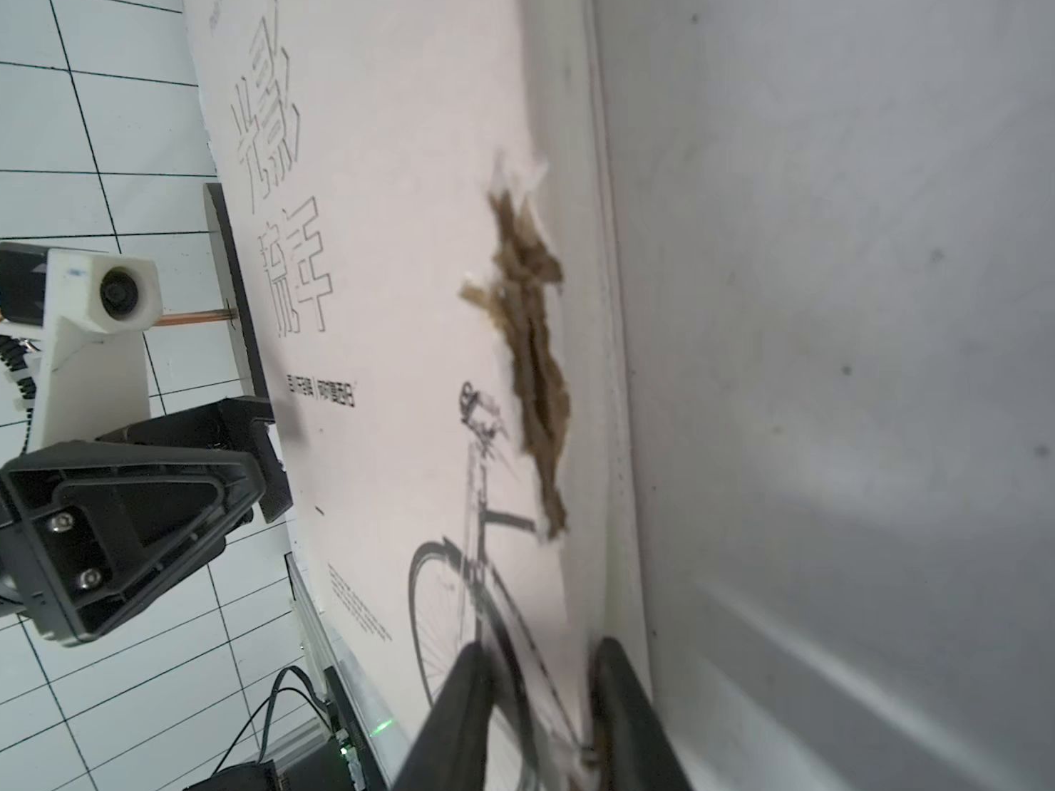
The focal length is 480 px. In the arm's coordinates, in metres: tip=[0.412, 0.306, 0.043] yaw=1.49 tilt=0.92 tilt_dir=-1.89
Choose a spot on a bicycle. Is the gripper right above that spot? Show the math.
Bicycle: pixel (453, 577)
Going straight down, the gripper lands at: (621, 615)
Offset right in the picture ≈ -0.033 m
Offset up in the picture ≈ 0.001 m
Picture right, in the arm's axes = (cos(yaw), sin(yaw)) = (cos(1.49), sin(1.49)) = (0.081, 0.997)
Picture up, in the arm's axes = (-sin(yaw), cos(yaw)) = (-0.997, 0.081)
Move = offset right × picture right + offset up × picture up = -0.033 × (0.081, 0.997) + 0.001 × (-0.997, 0.081) = (-0.004, -0.033) m
Target = tip + move = (0.412, 0.306) + (-0.004, -0.033) = (0.408, 0.273) m
Length of the move = √((-0.004)² + (-0.033)²) = 0.033 m
Lined up (within 0.02 m)? 0.033 ≥ 0.02, so no
